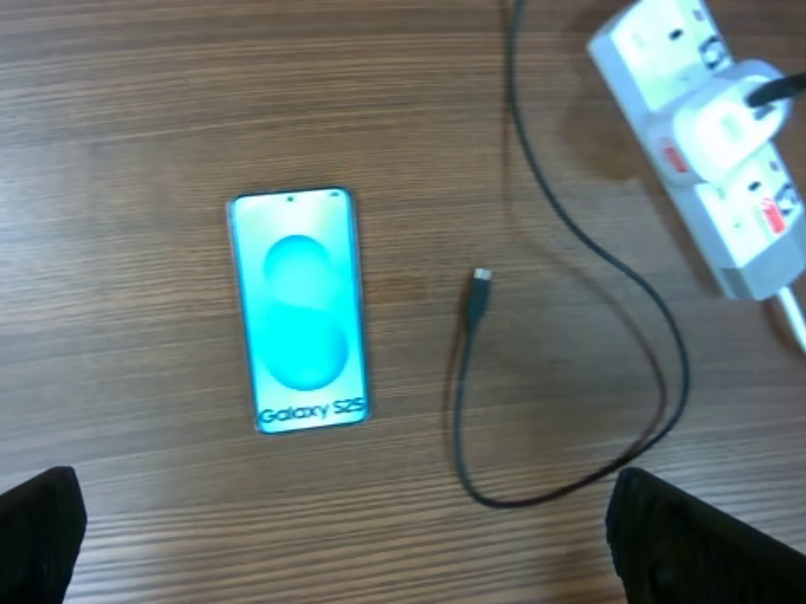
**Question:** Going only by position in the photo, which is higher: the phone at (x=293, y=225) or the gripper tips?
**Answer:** the phone at (x=293, y=225)

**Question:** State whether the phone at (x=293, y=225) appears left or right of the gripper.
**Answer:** left

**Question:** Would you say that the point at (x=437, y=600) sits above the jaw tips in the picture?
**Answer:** no

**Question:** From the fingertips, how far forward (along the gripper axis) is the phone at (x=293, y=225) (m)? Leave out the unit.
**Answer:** 0.234

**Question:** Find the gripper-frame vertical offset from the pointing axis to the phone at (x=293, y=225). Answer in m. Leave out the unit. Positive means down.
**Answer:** 0.027

